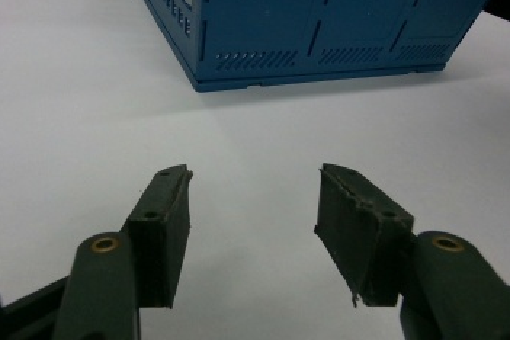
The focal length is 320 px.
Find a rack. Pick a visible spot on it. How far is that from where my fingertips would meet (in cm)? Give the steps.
Where the fingertips would meet: pixel (255, 186), depth ≈ 11.4 cm
Rack: pixel (300, 35), depth ≈ 21.6 cm
Forward = object depth - fingertip depth = 21.6 - 11.4 = 10.2 cm
Right of the fingertips ≈ 3.9 cm
Down from the fingertips ≈ -9.7 cm
Total distance = sqrt(forward^2 + right^2 + down^2) = sqrt(10.2^2 + 3.9^2 + (-9.7)^2) = 14.6 cm
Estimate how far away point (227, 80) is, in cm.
22.0
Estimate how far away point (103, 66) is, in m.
0.222
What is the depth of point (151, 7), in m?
0.296
